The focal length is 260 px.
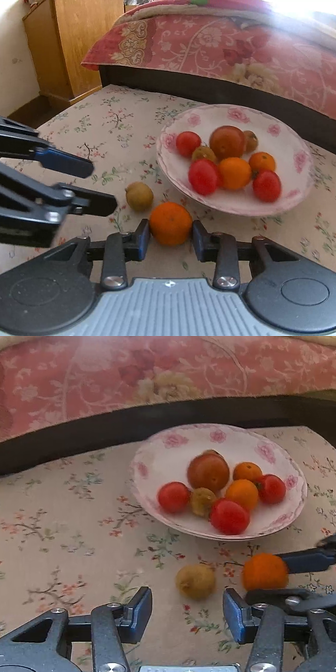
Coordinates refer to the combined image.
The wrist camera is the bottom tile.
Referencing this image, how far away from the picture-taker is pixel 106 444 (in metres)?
0.334

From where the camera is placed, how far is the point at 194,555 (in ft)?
0.715

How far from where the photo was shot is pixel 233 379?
1.063 ft

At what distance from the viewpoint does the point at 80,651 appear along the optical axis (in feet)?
0.510

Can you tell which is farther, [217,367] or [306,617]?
[217,367]

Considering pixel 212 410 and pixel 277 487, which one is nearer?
pixel 277 487

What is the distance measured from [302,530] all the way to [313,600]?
13.3cm

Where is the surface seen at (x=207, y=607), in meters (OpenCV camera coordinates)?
(0.029, 0.078, 0.182)

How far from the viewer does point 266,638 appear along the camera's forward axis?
0.234ft

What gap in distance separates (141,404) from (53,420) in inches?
4.39

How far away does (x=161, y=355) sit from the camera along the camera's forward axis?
0.954 feet

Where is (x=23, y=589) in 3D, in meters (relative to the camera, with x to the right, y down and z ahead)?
(-0.126, 0.069, 0.189)

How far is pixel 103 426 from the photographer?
31.7 cm

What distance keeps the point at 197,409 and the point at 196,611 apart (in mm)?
265

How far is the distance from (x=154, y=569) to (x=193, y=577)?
4.1 cm

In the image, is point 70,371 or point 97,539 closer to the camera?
point 97,539

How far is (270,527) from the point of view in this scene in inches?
8.09
